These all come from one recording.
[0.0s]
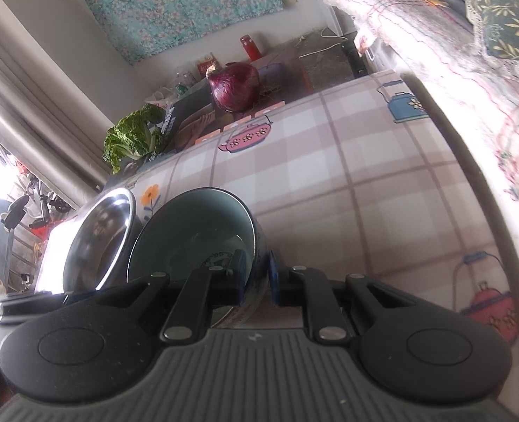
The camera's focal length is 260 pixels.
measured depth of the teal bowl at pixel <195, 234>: 19 cm
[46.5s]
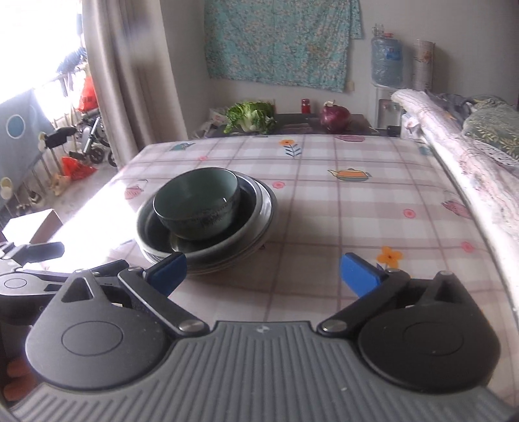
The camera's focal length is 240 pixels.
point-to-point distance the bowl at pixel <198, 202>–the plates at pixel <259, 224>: 11 cm
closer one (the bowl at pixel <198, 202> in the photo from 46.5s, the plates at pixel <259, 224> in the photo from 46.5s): The plates
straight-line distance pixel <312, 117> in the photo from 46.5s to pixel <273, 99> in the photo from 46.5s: 137 cm
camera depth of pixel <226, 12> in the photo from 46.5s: 165 cm
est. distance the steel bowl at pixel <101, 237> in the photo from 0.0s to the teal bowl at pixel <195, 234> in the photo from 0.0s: 22 cm
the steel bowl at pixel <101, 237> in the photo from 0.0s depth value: 33 cm
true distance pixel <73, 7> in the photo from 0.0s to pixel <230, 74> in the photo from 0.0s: 186 cm
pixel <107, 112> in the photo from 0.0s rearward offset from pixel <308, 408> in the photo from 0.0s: 135 cm
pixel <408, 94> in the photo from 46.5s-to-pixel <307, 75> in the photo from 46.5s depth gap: 122 cm
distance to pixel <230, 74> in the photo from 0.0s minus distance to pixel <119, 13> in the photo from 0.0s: -84 cm
